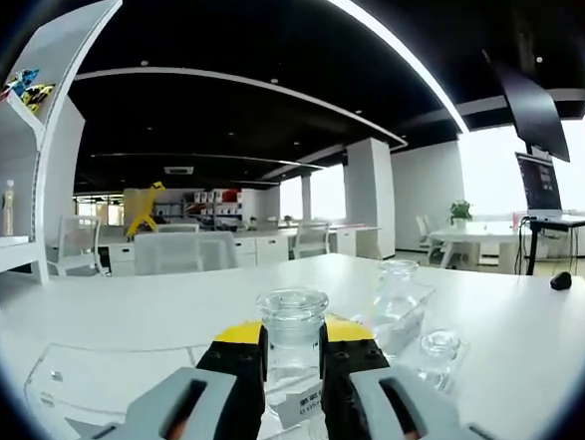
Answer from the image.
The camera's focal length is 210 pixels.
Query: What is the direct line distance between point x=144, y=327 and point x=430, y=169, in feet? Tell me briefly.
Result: Around 17.6 ft.
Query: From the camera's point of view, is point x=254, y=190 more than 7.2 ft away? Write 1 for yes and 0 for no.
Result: 1
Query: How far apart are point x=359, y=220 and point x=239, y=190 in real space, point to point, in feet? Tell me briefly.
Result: Roughly 10.5 ft in a straight line.
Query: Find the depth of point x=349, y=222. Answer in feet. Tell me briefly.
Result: Close to 15.1 ft.
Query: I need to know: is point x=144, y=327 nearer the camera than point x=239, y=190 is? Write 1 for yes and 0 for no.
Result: 1
